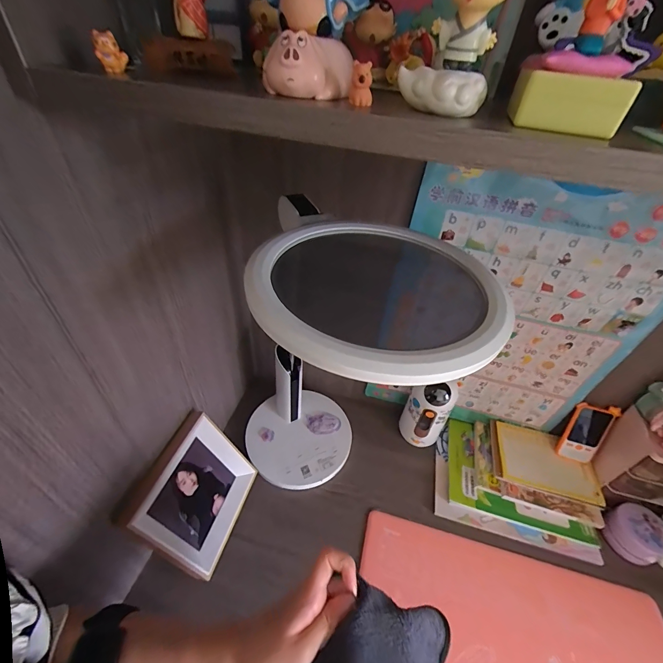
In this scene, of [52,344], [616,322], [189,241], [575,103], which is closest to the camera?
[575,103]

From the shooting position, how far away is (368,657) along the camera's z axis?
0.787ft

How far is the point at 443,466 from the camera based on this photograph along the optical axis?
65.8 centimetres

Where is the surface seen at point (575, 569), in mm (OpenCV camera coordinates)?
(403, 393, 543)

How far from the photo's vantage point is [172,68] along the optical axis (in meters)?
0.240

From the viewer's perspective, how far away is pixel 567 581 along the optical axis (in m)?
0.527

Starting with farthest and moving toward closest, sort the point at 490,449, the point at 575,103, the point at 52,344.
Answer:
1. the point at 490,449
2. the point at 52,344
3. the point at 575,103

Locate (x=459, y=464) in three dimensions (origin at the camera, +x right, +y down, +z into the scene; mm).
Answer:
(256, 264, 654)

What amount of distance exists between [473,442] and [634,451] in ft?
0.833

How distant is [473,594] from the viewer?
0.512 metres

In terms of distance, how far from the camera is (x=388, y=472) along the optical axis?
2.126 feet

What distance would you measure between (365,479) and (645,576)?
47.6 centimetres

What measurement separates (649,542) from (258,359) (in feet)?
2.520

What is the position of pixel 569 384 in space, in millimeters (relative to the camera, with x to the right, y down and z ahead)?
(425, 94, 586)

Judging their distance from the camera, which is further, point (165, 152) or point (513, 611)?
point (513, 611)

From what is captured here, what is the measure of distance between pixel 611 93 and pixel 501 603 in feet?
2.123

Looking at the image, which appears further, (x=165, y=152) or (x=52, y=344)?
(x=165, y=152)

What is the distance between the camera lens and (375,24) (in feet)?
0.895

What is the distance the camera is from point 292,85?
0.190 metres

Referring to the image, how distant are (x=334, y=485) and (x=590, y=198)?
59.3 centimetres

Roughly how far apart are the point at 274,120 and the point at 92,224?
0.717 feet

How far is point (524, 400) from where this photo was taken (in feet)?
2.094

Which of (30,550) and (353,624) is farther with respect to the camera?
(30,550)
